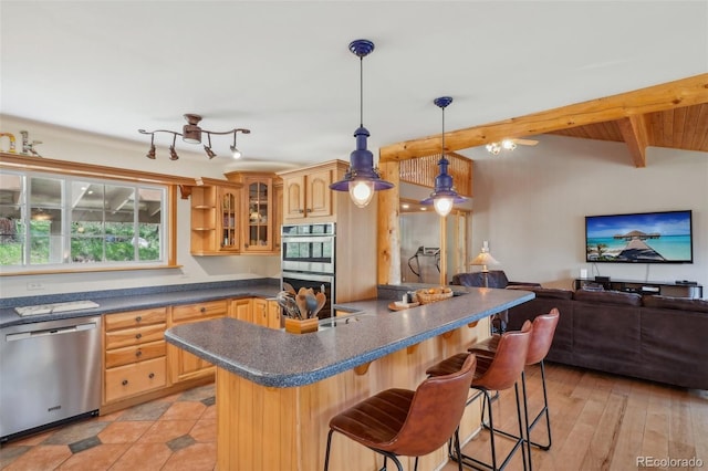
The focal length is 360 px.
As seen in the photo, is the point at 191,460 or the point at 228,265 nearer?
the point at 191,460

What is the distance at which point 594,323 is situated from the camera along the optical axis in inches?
156

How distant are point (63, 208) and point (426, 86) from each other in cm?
363

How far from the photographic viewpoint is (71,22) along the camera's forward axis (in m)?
1.72

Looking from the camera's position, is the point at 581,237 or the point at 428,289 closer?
the point at 428,289

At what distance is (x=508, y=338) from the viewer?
187cm

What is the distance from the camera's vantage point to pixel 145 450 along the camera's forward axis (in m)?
2.61

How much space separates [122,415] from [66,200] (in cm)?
214

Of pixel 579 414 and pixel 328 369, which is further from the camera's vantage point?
pixel 579 414

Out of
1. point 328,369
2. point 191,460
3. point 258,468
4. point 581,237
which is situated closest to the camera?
point 328,369

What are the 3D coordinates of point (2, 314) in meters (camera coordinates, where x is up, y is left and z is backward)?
(-0.64, 2.83, -2.93)

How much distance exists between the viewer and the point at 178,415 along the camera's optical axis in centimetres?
315

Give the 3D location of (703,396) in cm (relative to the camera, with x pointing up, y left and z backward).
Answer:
(-151, -328, -342)

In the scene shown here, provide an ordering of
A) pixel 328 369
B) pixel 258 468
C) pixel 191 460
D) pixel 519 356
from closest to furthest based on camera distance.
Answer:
1. pixel 328 369
2. pixel 258 468
3. pixel 519 356
4. pixel 191 460

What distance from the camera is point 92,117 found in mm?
2992

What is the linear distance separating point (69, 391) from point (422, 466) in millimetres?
2818

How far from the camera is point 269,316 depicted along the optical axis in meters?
4.04

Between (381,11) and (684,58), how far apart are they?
1.87m

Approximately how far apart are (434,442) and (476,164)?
7608 millimetres

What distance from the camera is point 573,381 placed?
150 inches

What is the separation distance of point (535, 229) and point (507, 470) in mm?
5917

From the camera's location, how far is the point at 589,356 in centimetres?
401

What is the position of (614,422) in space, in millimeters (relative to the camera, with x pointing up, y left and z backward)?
(-1516, -2106, -2943)
